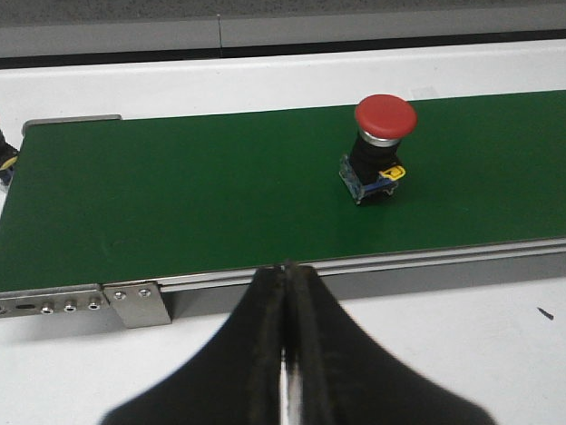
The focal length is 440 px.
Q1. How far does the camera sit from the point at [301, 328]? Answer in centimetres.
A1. 8 cm

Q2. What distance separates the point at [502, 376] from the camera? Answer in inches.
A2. 13 in

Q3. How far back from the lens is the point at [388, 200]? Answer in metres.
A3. 0.33 m

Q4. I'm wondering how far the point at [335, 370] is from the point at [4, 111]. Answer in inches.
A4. 20 in

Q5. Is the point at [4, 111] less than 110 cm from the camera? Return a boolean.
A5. true

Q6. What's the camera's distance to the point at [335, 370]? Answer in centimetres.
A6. 7 cm

